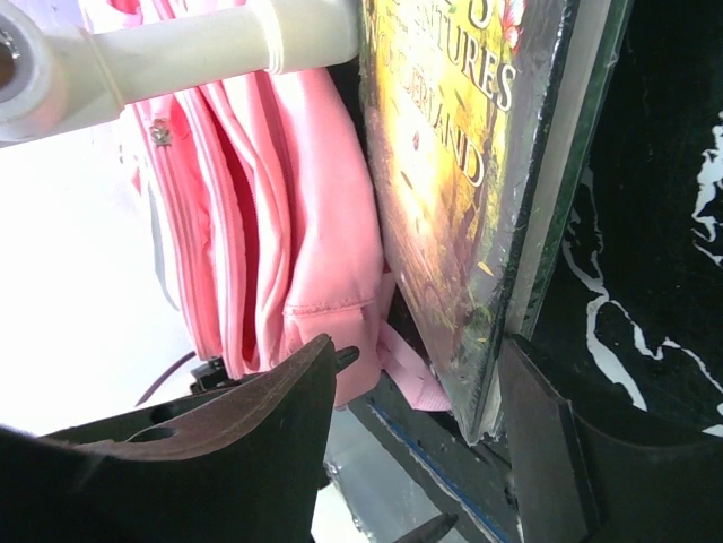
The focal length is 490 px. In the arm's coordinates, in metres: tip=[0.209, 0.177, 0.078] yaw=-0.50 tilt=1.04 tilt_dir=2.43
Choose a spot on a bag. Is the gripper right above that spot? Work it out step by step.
Bag: pixel (242, 158)
Where the gripper would land: (474, 313)
Offset right in the picture ≈ -0.170 m
Offset up in the picture ≈ -0.008 m, ignoring height (the point only appears above the landing spot because of the viewpoint)
Picture right, in the arm's axes = (cos(yaw), sin(yaw)) = (cos(-0.50), sin(-0.50)) = (0.878, -0.479)
Picture up, in the arm's axes = (-sin(yaw), cos(yaw)) = (0.479, 0.878)
Move = offset right * picture right + offset up * picture up = -0.170 * (0.878, -0.479) + (-0.008) * (0.479, 0.878) = (-0.153, 0.074) m
New position = tip + move = (0.209, 0.177) + (-0.153, 0.074) = (0.056, 0.251) m
Distance to move = sqrt((-0.153)^2 + 0.074^2) = 0.170 m
Lined up (within 0.02 m)? 0.170 >= 0.02, so no
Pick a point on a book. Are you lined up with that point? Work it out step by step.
Book: pixel (485, 70)
Where the gripper would land: (474, 313)
Offset right in the picture ≈ -0.011 m, ignoring height (the point only appears right of the landing spot because of the viewpoint)
Offset up in the picture ≈ 0.073 m
Picture right, in the arm's axes = (cos(yaw), sin(yaw)) = (cos(-0.50), sin(-0.50)) = (0.878, -0.479)
Picture up, in the arm's axes = (-sin(yaw), cos(yaw)) = (0.479, 0.878)
Move = offset right * picture right + offset up * picture up = -0.011 * (0.878, -0.479) + 0.073 * (0.479, 0.878) = (0.025, 0.069) m
New position = tip + move = (0.209, 0.177) + (0.025, 0.069) = (0.234, 0.246) m
Distance to move = sqrt(0.025^2 + 0.069^2) = 0.073 m
Lined up (within 0.02 m)? 0.073 >= 0.02, so no
